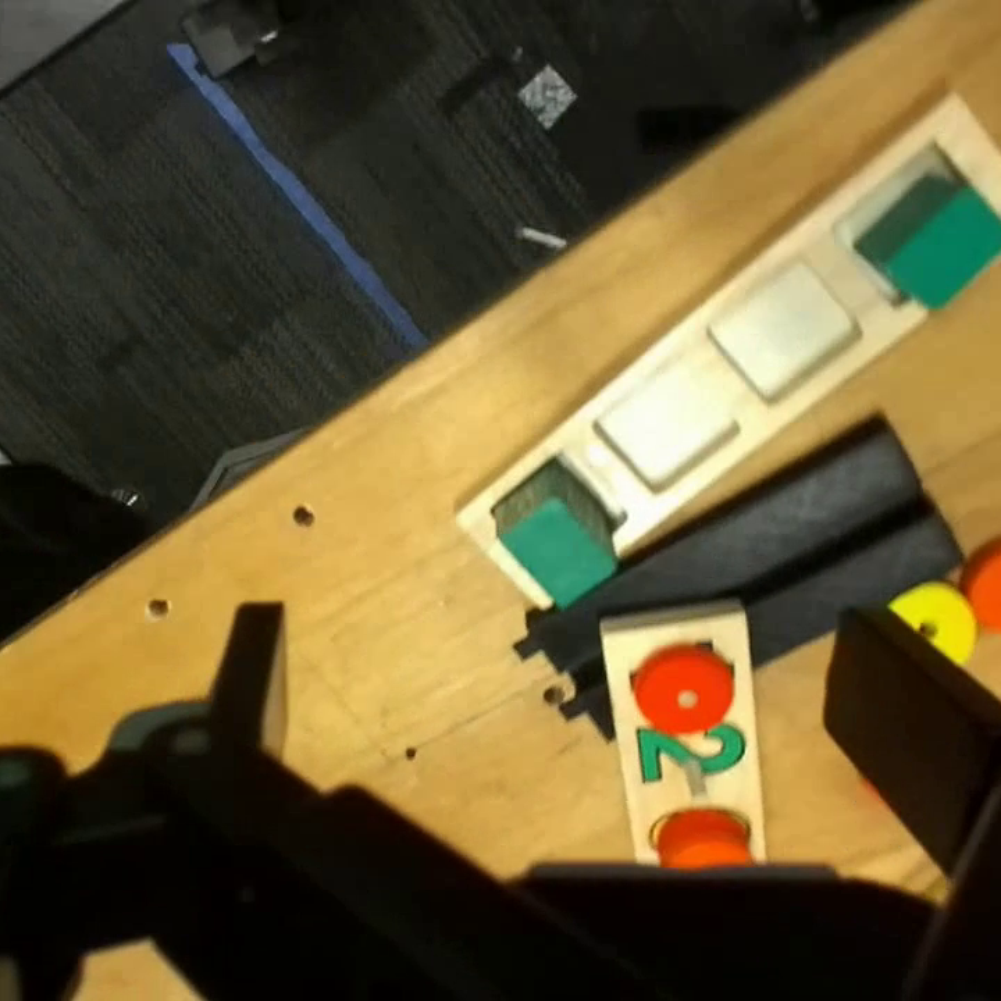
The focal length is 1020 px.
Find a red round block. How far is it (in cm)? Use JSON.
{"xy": [684, 690], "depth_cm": 38.4}
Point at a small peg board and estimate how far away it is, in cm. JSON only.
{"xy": [734, 797], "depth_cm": 41.6}
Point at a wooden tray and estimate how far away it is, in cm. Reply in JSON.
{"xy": [720, 371], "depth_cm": 36.4}
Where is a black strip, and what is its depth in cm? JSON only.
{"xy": [772, 544], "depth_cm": 38.3}
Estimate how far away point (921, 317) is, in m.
0.346
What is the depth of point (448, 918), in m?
0.081
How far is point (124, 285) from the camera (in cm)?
132.9
